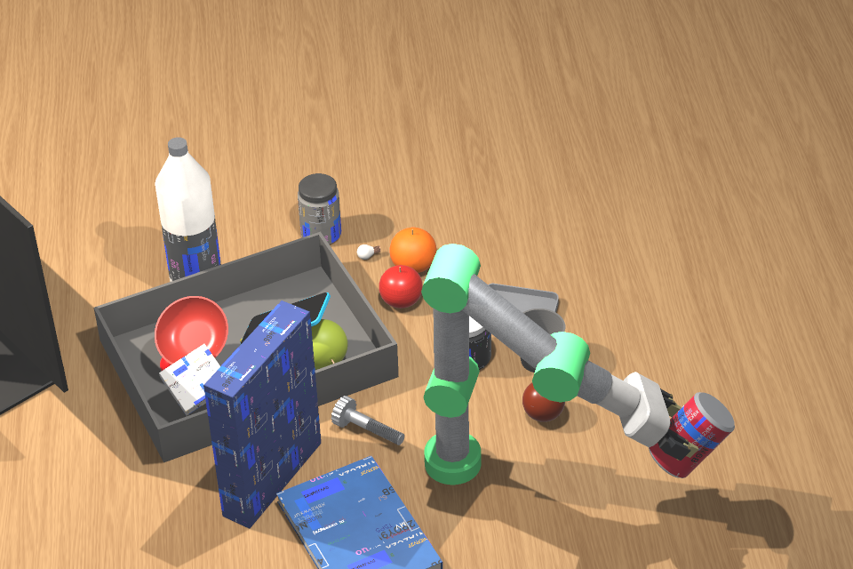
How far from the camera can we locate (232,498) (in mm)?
2780

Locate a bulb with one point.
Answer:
(367, 251)

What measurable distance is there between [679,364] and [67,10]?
1.517 metres

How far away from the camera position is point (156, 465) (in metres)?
2.905

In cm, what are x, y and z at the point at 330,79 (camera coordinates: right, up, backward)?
(-18.4, 39.1, -361.2)

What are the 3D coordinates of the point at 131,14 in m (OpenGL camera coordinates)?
(-0.590, 0.539, -3.783)

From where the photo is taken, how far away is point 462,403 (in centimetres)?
273.9

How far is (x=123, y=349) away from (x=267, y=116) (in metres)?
0.646

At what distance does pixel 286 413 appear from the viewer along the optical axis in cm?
278.5

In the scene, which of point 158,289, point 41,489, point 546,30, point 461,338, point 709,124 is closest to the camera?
point 461,338

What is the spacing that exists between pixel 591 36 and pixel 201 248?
1017 mm

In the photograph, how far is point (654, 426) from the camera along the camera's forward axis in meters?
2.618

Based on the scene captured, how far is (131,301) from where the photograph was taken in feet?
10.097

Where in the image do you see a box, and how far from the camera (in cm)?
(190, 378), 294.0 cm

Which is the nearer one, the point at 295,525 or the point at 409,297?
the point at 295,525

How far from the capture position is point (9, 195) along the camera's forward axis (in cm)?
338.2

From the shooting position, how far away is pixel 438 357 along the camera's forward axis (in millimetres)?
2711

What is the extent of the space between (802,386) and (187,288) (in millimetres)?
1008

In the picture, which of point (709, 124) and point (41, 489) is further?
point (709, 124)
